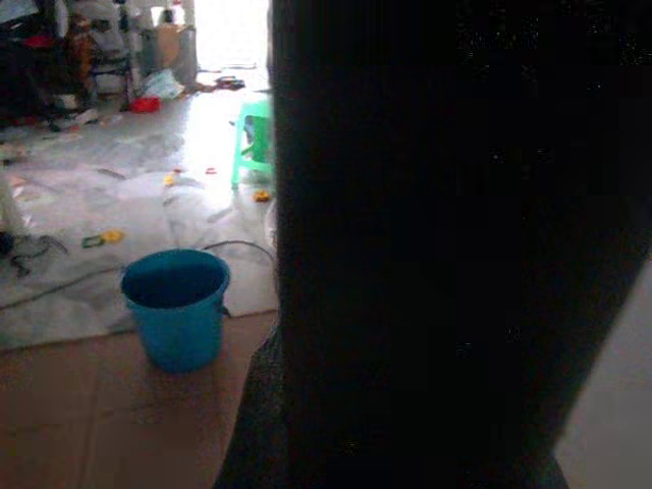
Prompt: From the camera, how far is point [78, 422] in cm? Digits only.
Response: 89

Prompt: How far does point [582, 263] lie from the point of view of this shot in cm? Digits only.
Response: 6

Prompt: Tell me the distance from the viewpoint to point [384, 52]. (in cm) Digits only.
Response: 5

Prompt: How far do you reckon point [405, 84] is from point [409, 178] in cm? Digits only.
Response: 1

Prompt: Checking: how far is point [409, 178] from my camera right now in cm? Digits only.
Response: 5

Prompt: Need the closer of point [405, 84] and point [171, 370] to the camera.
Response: point [405, 84]

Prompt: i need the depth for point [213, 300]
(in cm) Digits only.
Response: 91

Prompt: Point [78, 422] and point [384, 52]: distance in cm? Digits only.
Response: 108

